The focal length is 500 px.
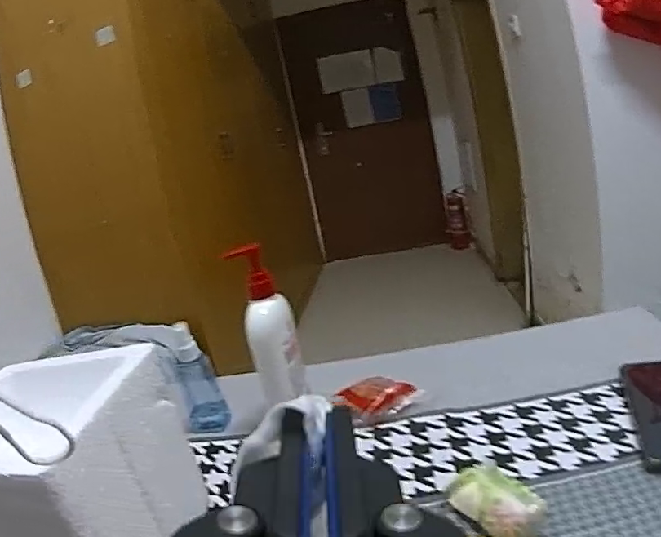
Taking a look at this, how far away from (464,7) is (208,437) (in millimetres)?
2726

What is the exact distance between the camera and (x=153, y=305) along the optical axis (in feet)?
5.335

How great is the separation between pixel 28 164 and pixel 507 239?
248.9 cm

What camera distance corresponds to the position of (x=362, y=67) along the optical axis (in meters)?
3.712

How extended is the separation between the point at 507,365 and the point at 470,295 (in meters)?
2.395

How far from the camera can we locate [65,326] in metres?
1.695

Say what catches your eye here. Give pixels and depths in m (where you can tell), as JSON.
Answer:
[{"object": "red packet", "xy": [380, 392], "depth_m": 0.503}, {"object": "white tissue", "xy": [260, 441]}, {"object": "open white foam box", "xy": [117, 477], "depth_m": 0.277}, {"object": "white pump bottle", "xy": [274, 335], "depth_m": 0.473}, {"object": "blue bottle", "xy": [203, 388], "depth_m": 0.538}]

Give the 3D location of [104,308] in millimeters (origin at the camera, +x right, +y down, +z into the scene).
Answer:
(-802, 136, 1652)

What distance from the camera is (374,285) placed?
11.040ft

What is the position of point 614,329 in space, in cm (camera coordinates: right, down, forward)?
(36.1, 7.3, 56.1)

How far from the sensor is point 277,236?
9.288ft

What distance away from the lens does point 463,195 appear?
12.477ft

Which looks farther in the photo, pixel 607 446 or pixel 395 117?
pixel 395 117

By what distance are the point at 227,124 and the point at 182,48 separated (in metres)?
0.491

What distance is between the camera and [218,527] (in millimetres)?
72

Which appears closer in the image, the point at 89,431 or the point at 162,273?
the point at 89,431

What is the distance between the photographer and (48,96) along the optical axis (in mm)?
1447

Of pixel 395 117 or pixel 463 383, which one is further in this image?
pixel 395 117
